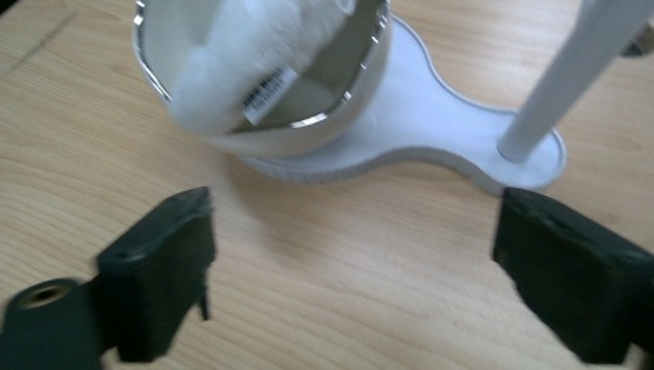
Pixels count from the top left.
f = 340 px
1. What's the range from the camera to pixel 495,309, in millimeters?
181 millimetres from the camera.
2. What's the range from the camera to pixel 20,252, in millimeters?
219 millimetres from the camera.
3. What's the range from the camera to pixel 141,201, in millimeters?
229 millimetres from the camera.
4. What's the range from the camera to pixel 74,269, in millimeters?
211 millimetres from the camera.
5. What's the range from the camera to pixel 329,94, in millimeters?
161 millimetres from the camera.
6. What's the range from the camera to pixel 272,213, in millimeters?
217 millimetres from the camera.
